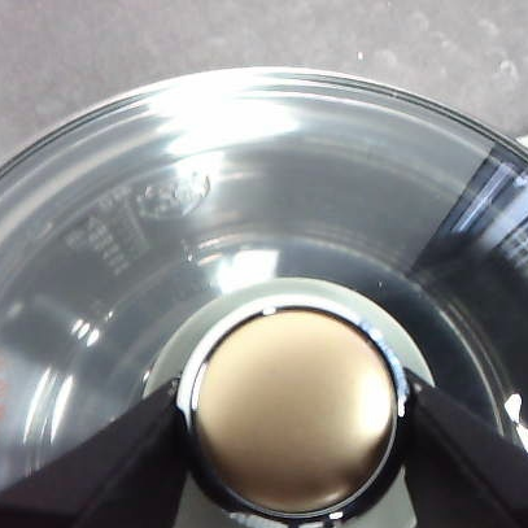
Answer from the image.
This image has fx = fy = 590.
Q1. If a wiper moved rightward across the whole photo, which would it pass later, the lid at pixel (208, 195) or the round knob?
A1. the round knob

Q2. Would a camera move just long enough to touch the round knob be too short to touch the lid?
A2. yes

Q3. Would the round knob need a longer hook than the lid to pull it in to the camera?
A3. no

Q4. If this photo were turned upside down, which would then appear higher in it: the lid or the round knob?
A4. the round knob

